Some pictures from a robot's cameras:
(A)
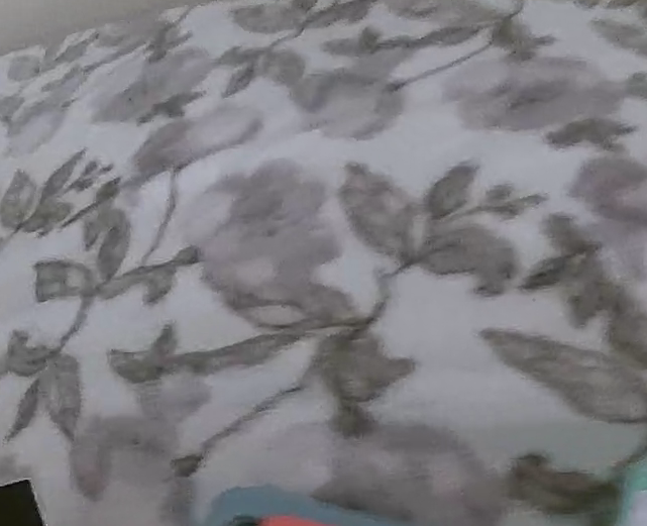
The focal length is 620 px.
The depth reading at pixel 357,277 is 0.223 meters.
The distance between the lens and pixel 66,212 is 0.301 meters.
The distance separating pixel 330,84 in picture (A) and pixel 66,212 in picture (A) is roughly 0.145 meters.
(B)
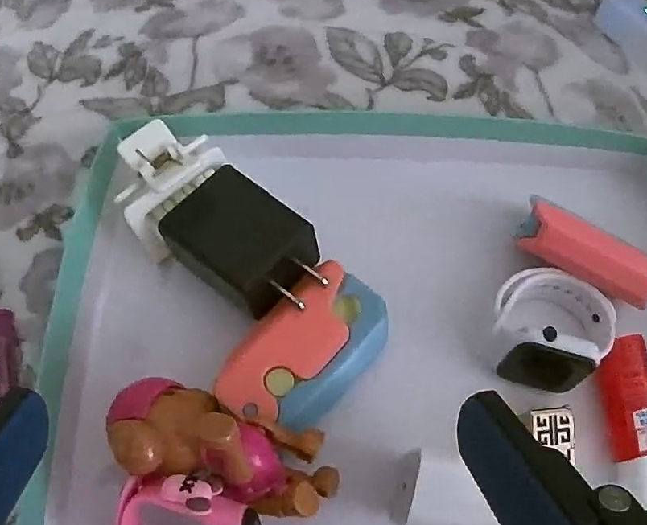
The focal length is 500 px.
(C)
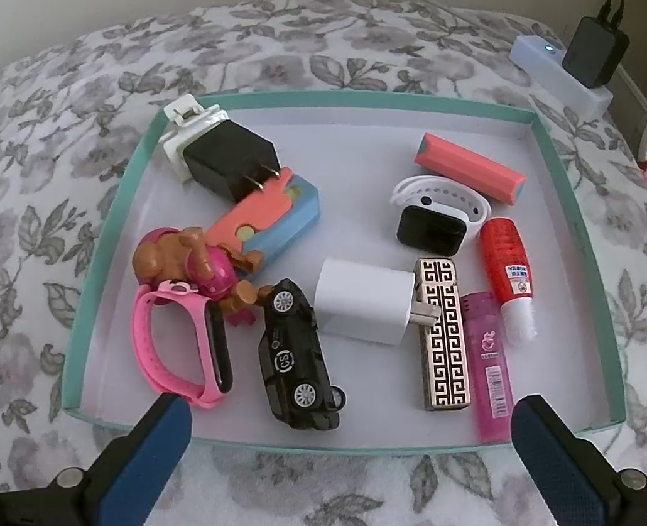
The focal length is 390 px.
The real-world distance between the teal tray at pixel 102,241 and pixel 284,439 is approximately 0.156 meters.
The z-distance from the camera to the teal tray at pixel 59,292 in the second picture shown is 0.181 meters.
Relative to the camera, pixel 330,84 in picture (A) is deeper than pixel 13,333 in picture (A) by 0.042 meters.
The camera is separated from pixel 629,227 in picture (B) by 0.230 meters.
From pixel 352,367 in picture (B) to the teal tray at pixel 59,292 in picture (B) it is 0.120 meters.
